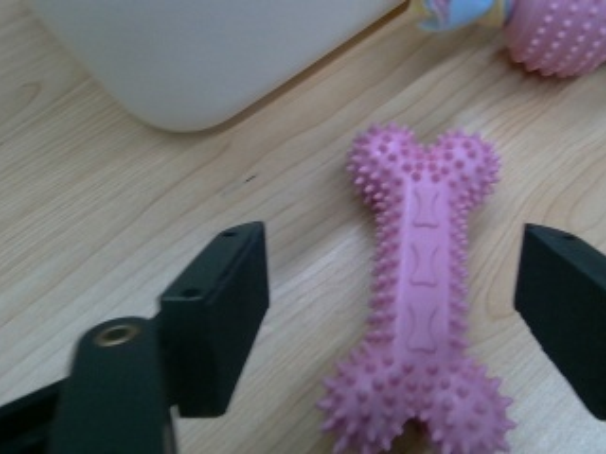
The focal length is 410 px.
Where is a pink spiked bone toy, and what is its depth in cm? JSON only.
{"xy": [408, 377], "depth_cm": 11.9}
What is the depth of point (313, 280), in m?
0.160
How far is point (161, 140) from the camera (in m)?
0.187
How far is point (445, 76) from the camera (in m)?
0.204
